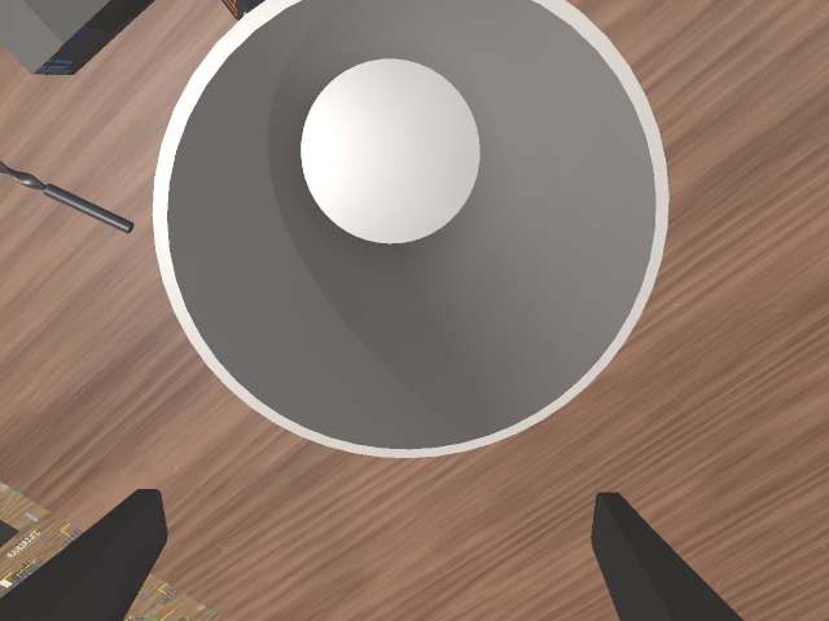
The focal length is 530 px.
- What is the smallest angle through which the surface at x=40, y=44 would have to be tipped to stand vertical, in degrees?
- 90 deg
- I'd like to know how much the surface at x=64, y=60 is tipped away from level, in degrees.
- 90 deg
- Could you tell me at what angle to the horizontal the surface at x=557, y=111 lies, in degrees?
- 87 deg
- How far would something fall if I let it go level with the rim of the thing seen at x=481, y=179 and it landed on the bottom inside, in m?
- 0.122 m
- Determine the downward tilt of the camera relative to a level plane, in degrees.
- 66 deg
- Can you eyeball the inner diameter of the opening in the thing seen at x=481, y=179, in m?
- 0.083 m
